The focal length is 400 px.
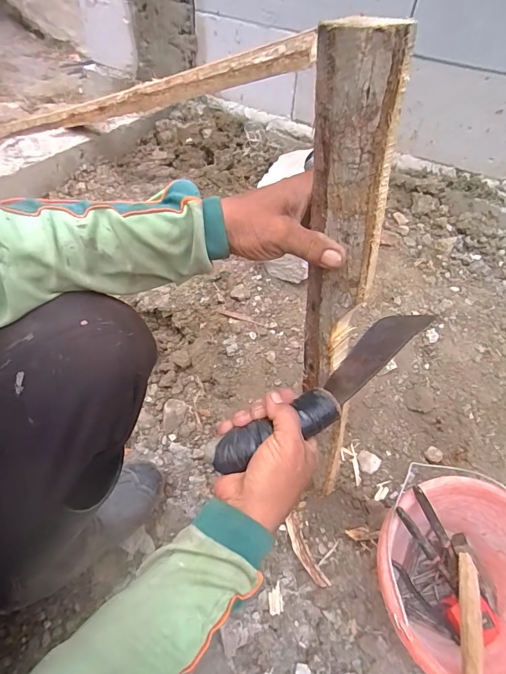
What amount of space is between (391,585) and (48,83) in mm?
2537

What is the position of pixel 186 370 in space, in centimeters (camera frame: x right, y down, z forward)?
(-13.3, 6.8, 79.9)

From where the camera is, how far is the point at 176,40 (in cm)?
114.5

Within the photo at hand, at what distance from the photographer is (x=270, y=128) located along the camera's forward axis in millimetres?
1134

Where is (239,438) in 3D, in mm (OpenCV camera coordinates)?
(-13, 94, 368)

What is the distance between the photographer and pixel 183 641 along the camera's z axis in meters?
0.28

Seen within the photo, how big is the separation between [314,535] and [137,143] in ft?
3.63

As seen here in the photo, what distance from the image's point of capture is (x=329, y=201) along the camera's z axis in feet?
1.06

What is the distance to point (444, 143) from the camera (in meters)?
0.95

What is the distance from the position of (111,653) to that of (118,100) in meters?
0.99

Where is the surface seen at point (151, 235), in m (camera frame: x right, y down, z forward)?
(-0.087, -0.087, 0.339)

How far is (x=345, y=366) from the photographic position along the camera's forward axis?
18.14 inches

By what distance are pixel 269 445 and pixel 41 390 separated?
7.47 inches

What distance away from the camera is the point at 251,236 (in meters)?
0.34

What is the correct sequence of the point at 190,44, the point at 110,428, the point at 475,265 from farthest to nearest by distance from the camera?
the point at 190,44, the point at 475,265, the point at 110,428

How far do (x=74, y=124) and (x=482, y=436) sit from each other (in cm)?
120.1

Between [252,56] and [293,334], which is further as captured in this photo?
[293,334]

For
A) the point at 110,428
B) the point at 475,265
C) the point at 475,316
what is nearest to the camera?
the point at 110,428

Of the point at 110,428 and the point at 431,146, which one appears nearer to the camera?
the point at 110,428

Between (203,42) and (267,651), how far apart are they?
4.593 ft

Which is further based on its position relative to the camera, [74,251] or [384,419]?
[384,419]

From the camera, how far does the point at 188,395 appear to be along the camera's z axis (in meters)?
0.78

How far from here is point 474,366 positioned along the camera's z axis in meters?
0.75
